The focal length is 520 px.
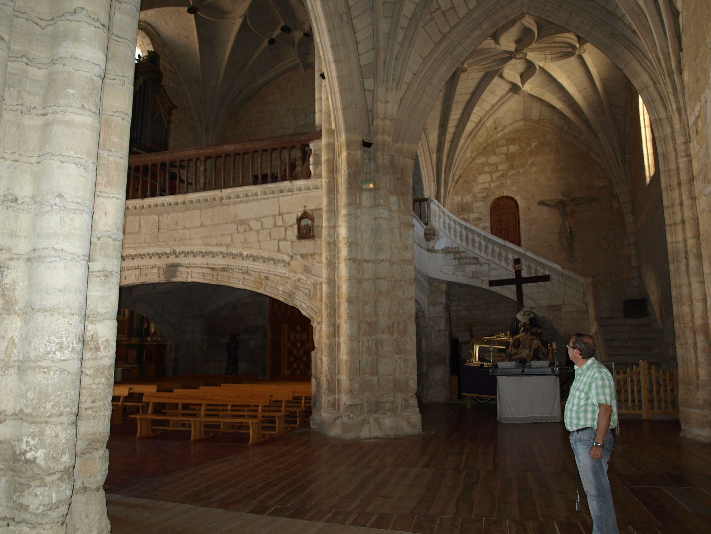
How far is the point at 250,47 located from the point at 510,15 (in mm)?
8159

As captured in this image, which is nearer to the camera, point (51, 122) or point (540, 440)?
point (51, 122)

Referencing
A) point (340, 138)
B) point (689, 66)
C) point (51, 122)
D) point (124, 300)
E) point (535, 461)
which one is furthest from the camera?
point (124, 300)

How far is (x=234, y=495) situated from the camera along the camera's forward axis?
4.27 meters

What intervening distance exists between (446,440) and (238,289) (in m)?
8.50

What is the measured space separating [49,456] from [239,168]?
395 inches

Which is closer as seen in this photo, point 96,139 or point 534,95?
point 96,139

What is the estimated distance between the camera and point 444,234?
12477mm

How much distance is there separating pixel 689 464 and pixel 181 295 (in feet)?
38.6

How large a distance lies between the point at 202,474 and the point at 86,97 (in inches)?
146

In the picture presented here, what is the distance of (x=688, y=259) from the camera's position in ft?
24.1

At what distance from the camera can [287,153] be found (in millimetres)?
9219

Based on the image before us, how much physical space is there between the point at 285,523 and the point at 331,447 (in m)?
2.89

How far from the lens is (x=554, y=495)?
415cm

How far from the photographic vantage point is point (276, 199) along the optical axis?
818 centimetres

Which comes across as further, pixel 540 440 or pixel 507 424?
pixel 507 424

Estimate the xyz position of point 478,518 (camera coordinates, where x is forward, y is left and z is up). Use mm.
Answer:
(3615, -861, -1750)

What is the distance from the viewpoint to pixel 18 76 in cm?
274

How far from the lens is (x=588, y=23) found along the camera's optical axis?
27.7ft

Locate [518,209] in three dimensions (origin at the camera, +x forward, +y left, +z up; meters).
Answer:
(16.05, -5.06, 1.78)

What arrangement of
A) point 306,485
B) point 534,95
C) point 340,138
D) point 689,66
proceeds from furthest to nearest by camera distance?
point 534,95, point 340,138, point 689,66, point 306,485

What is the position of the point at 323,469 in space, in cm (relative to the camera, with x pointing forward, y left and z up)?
(521, 33, -203)

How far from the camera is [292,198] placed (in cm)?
809
